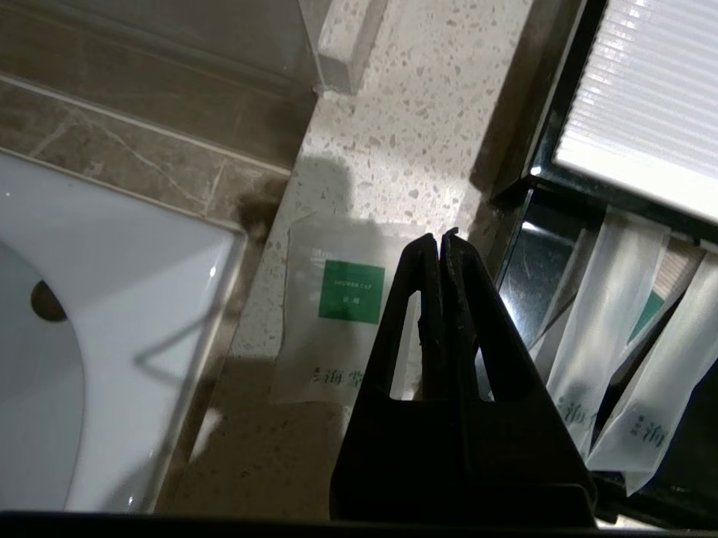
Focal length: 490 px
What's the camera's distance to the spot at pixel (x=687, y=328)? 22.5 cm
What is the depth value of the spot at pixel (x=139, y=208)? 51.3 cm
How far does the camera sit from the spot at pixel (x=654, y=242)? 22.9 cm
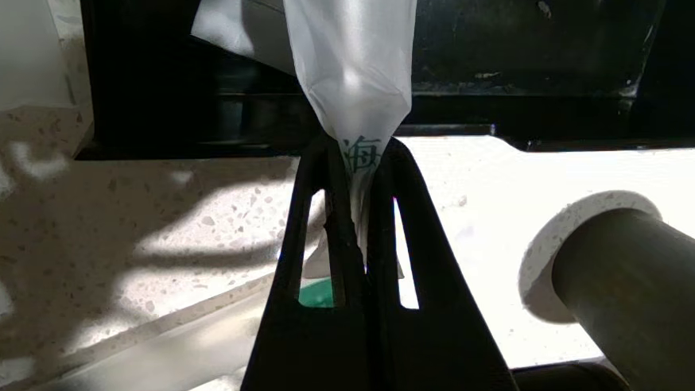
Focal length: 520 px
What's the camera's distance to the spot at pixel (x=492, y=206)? 24.4 cm
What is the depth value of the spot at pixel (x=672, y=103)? 20.0 cm
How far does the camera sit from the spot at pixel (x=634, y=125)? 19.0 cm
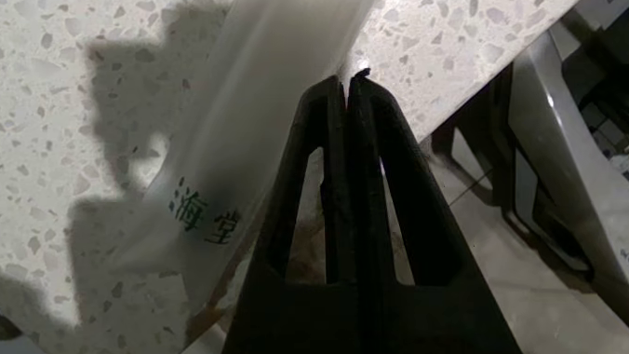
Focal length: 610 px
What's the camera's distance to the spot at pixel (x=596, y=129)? 92.2 cm
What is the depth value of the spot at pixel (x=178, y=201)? 15.0 cm
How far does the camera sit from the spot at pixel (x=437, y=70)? 16.4 cm
